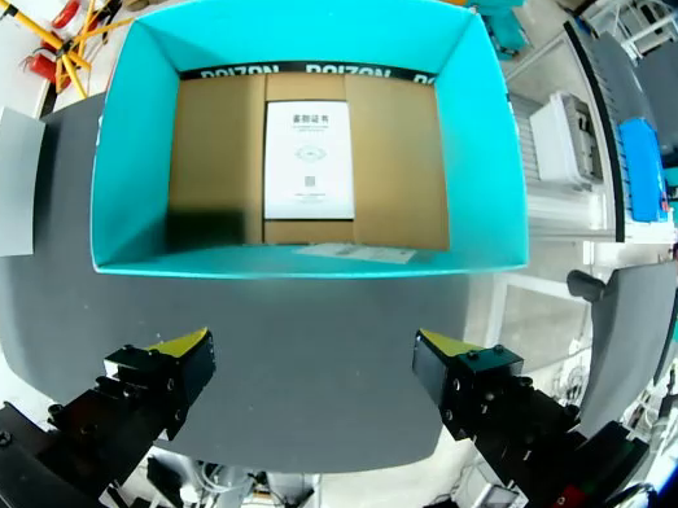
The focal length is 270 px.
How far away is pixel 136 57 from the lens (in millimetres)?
186

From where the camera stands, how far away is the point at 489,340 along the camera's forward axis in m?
0.41

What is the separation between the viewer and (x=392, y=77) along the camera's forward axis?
330 millimetres

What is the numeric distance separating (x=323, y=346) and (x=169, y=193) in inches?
11.72

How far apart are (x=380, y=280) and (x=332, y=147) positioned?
7.28 inches

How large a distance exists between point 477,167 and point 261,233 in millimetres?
276

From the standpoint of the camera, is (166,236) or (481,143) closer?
(481,143)

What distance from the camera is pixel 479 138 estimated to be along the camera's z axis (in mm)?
266

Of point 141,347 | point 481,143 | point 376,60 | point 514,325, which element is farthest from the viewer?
point 514,325

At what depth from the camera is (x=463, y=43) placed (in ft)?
0.78

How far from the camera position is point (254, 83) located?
1.046ft

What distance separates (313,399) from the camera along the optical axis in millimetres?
361

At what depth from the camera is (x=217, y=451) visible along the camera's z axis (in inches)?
14.00

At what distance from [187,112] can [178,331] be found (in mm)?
318

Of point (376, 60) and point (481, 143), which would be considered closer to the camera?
point (481, 143)

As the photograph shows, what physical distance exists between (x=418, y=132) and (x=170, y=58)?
36.3cm

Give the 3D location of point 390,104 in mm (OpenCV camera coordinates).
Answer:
(76, -207, 338)

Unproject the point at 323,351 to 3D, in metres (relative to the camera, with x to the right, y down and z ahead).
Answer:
(-0.020, 0.133, 0.357)

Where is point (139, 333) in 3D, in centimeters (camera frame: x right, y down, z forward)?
(-30.5, 12.9, 33.0)

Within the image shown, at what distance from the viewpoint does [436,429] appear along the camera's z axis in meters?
0.39

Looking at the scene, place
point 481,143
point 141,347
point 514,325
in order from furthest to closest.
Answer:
point 514,325, point 141,347, point 481,143

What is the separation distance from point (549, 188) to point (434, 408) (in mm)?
1302
